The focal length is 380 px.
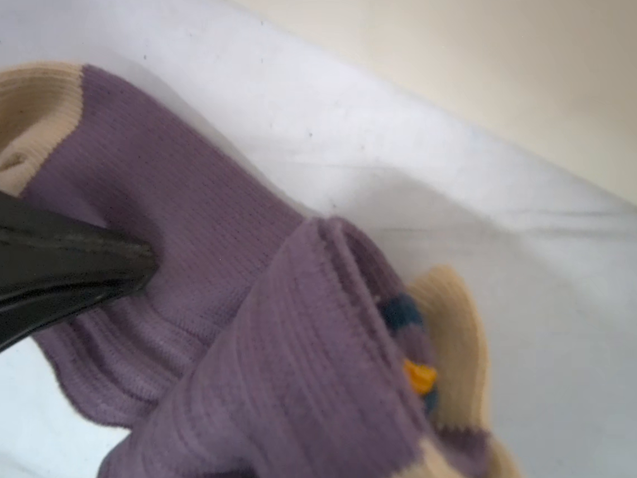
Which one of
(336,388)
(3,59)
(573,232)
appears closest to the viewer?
(336,388)

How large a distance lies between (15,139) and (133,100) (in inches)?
1.61

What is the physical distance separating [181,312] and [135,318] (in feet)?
0.048

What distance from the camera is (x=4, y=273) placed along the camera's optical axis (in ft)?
0.235

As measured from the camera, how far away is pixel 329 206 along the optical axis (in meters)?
0.106

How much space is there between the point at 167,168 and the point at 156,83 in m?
0.026

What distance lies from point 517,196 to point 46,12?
153mm

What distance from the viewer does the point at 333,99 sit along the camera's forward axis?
0.104 meters

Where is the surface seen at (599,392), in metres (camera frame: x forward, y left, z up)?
(0.098, -0.070, -0.036)

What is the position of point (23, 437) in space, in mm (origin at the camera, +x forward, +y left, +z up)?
(132, 113, -71)

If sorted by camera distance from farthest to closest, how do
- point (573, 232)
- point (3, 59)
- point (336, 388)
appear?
point (3, 59) > point (573, 232) > point (336, 388)

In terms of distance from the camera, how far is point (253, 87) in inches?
4.26

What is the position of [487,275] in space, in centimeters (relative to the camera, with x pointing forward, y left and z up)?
(10.1, -4.3, -0.9)

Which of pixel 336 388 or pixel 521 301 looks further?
pixel 521 301

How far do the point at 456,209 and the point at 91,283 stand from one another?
0.097 meters

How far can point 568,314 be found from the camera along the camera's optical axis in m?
0.098

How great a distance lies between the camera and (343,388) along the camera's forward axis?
0.199 feet

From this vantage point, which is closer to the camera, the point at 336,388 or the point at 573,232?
the point at 336,388

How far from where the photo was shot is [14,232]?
3.03 inches

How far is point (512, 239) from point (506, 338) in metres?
0.024

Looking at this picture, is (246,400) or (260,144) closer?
(246,400)

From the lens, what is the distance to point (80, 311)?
3.95 inches

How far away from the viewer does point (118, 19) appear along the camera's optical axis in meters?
0.115
